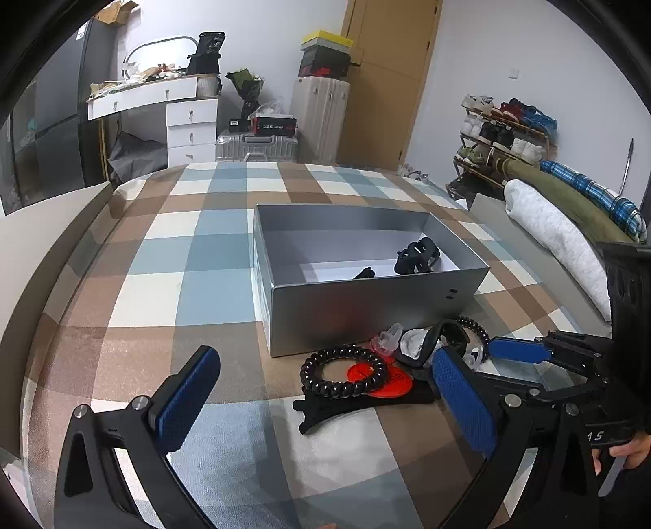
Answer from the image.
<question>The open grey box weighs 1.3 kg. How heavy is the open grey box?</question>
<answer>The open grey box weighs 1.3 kg.</answer>
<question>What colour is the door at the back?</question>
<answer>The door is tan brown.</answer>
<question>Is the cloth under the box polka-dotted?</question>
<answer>No, the cloth under the box is checked.</answer>
<question>Need the farther of pixel (513, 153) and the red disc seen at (391, 383) from the camera.</question>
<answer>The more distant is pixel (513, 153).</answer>
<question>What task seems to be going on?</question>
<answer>Small accessories seem to be being sorted into or out of an open box with grippers.</answer>
